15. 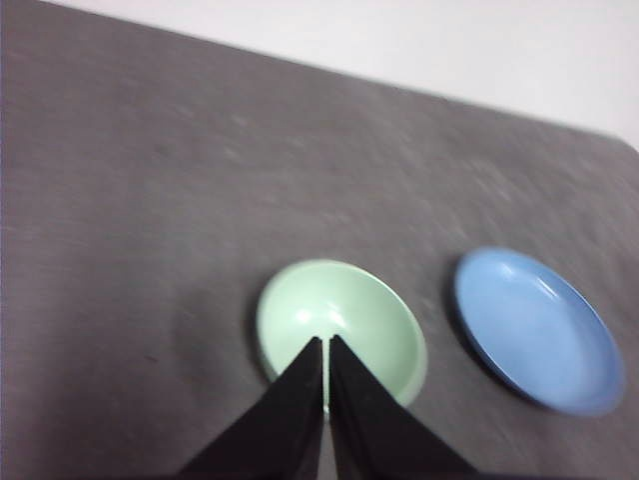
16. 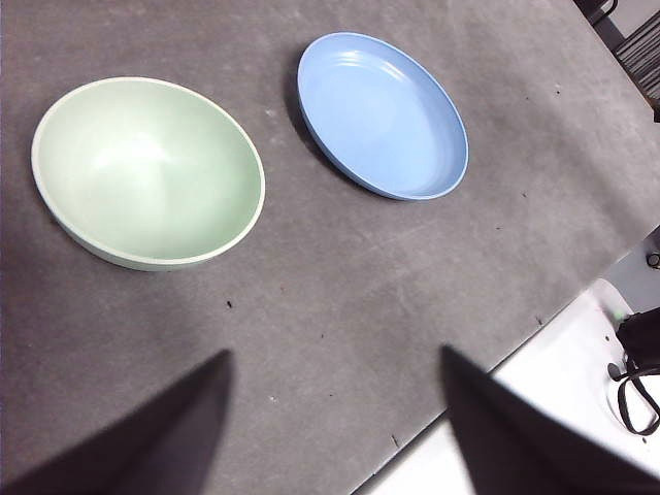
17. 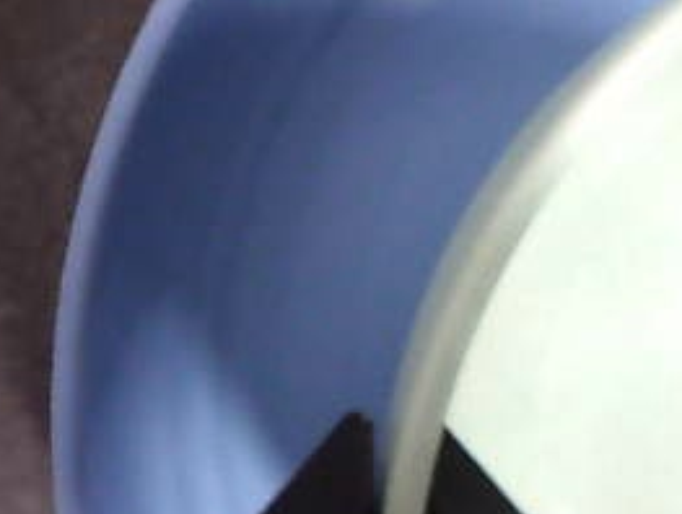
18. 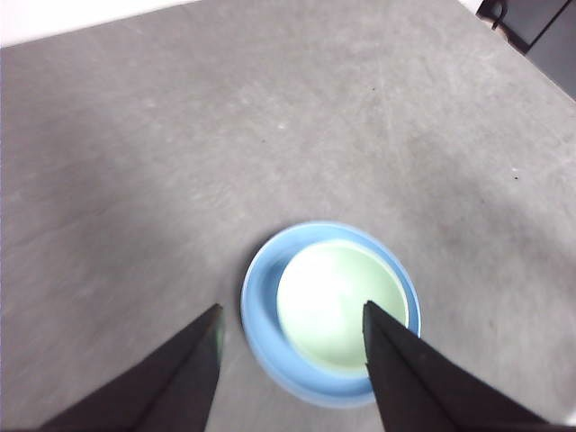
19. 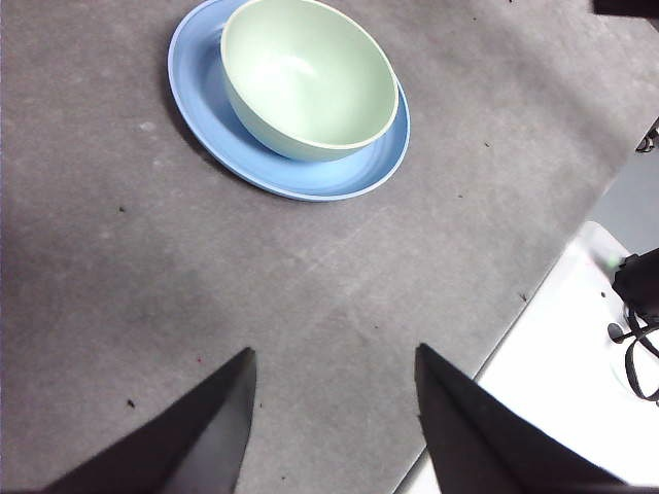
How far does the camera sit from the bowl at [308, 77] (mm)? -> About 411 millimeters
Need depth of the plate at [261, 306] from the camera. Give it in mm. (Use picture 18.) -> About 438 millimeters
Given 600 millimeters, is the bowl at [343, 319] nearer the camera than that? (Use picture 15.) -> Yes
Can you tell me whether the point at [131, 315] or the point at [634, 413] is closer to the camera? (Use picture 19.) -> The point at [131, 315]
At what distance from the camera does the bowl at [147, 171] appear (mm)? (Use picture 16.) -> About 337 millimeters
